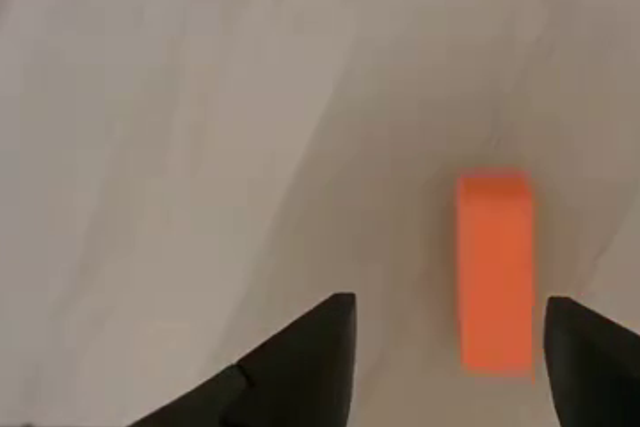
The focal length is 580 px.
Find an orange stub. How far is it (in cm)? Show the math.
Position in the image: (496, 265)
Endpoints: (496, 169), (496, 374)
Size in pixels = 374 - 169 = 205 px
True size ~ 6.0 cm
Distance = focal length * true size / size in pixels = 580 * 6.0 / 205 = 17.0 cm
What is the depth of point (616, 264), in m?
0.176
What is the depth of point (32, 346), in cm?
17.5
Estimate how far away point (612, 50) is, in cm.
16.7
